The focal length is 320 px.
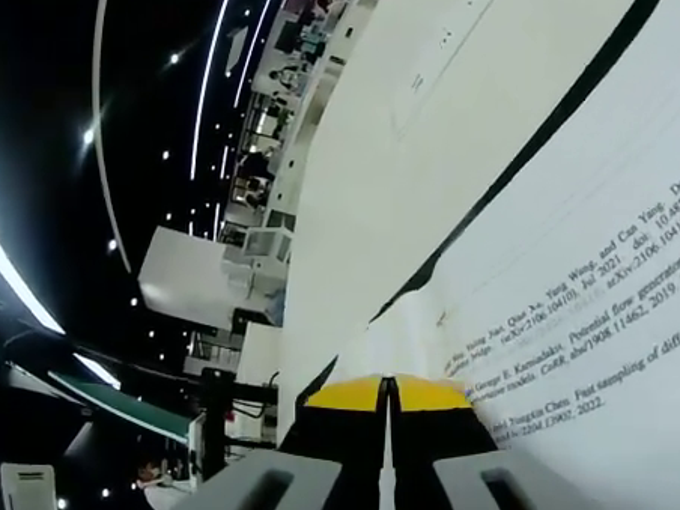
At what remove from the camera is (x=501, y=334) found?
84mm

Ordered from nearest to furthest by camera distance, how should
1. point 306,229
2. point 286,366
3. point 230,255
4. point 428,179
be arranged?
point 428,179, point 286,366, point 306,229, point 230,255

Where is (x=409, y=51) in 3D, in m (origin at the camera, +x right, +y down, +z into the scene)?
(0.063, -0.199, 0.259)

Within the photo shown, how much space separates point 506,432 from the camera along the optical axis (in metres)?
0.071

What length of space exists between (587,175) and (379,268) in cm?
15.5

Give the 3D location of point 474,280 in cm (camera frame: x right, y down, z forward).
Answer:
(4.6, 0.9, 10.2)

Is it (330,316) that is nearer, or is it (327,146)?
(330,316)

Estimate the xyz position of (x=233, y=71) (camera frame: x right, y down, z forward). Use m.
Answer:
(-2.158, -3.464, 5.149)

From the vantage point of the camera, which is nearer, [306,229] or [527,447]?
[527,447]

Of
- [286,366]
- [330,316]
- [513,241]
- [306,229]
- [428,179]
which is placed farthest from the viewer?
[306,229]

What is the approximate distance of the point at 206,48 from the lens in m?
3.852

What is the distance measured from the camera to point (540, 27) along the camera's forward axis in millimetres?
94

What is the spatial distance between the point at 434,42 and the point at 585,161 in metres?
0.203

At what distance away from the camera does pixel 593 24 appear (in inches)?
2.54

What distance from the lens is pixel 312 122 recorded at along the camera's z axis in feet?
8.444

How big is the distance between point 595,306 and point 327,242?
0.335 metres

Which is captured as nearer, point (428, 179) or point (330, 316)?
point (428, 179)

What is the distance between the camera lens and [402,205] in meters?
0.200

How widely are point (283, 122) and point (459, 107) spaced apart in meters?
5.819

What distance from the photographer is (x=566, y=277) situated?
66 millimetres

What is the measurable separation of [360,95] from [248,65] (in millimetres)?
6143

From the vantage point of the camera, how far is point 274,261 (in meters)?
3.376

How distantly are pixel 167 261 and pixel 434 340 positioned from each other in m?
4.773
